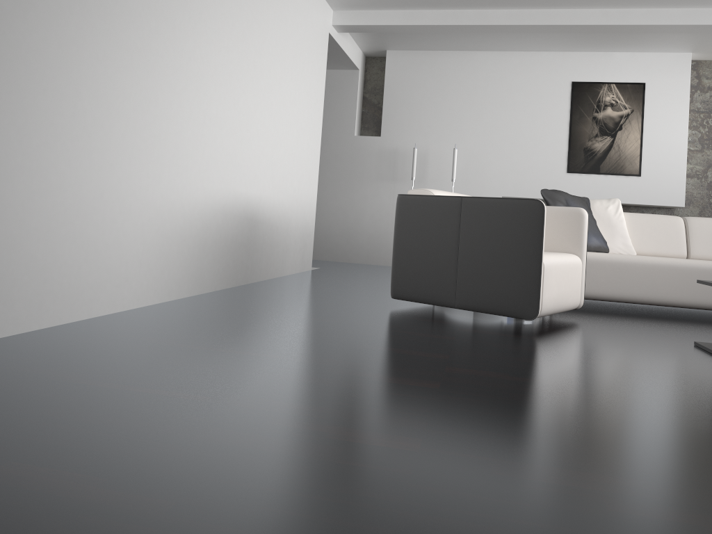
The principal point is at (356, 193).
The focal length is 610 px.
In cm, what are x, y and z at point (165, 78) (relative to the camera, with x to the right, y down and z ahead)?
(-94, -57, 303)

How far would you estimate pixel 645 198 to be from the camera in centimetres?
646

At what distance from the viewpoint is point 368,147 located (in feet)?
23.4

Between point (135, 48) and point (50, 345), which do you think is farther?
point (135, 48)

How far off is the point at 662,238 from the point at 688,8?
81.1 inches

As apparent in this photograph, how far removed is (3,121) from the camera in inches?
80.5

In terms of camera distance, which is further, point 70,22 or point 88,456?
point 70,22

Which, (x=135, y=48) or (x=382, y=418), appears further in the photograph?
(x=135, y=48)

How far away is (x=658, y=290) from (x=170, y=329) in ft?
10.7

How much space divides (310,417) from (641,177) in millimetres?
5937

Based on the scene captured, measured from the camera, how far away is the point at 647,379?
214cm

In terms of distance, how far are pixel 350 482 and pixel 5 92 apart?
1715mm

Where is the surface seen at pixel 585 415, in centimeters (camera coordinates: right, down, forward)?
(62, 60, 166)

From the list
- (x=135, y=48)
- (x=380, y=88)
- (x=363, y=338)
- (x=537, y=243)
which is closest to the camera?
(x=363, y=338)

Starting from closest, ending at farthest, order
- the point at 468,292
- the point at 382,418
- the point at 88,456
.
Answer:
the point at 88,456, the point at 382,418, the point at 468,292

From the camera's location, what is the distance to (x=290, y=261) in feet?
16.7

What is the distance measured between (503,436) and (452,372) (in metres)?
0.61

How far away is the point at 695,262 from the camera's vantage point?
4.12m

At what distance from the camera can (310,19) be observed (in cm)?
525

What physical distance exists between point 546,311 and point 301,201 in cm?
266

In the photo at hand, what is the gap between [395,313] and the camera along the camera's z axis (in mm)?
3325

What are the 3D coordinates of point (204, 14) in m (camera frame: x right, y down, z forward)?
(-0.84, -0.98, 3.38)

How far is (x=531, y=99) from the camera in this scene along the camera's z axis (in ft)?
22.2
